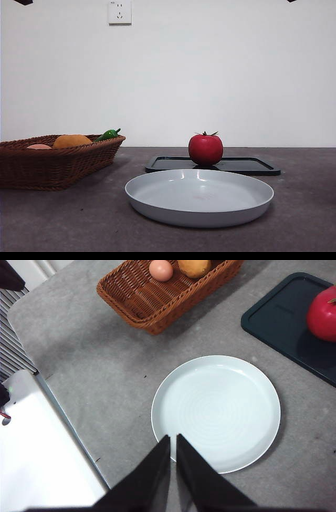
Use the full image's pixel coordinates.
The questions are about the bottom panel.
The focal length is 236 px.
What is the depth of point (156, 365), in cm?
43.0
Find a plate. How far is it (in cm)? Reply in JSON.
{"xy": [215, 412], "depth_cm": 35.5}
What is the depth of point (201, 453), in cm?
33.2
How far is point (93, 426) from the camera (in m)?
0.40
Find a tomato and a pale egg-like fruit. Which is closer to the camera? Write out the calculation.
Tomato: pixel (323, 312), depth ≈ 32.4 cm
Pale egg-like fruit: pixel (161, 269), depth ≈ 49.4 cm
Compare the depths: 32.4 < 49.4
Answer: tomato
